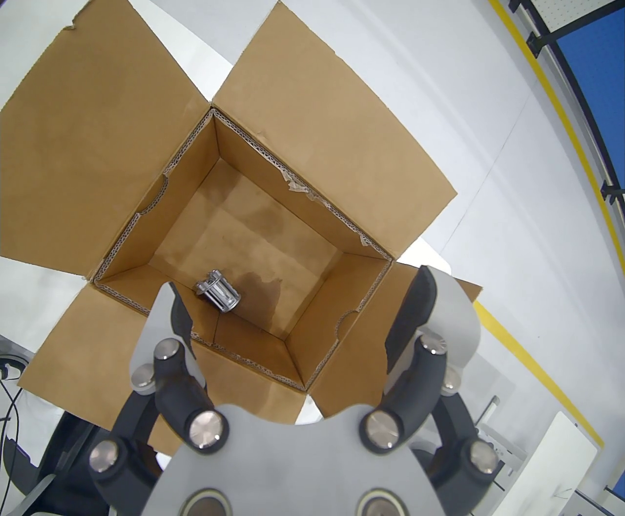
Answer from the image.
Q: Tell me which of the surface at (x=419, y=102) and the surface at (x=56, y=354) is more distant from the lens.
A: The surface at (x=419, y=102) is deeper.
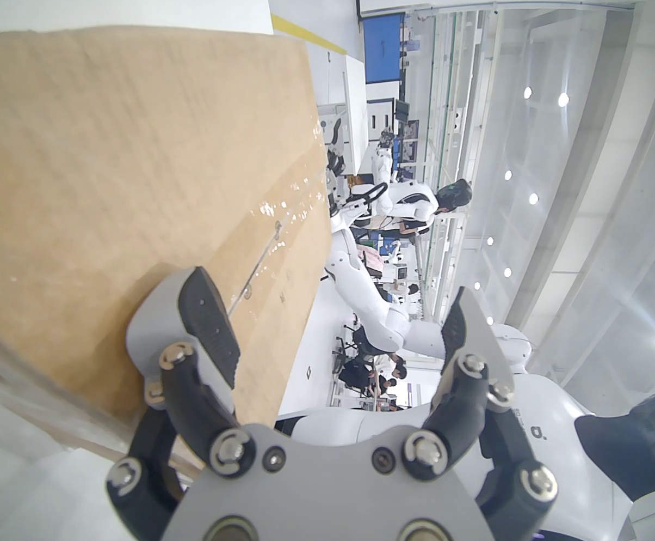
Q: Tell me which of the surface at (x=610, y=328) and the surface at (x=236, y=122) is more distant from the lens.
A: The surface at (x=610, y=328) is deeper.
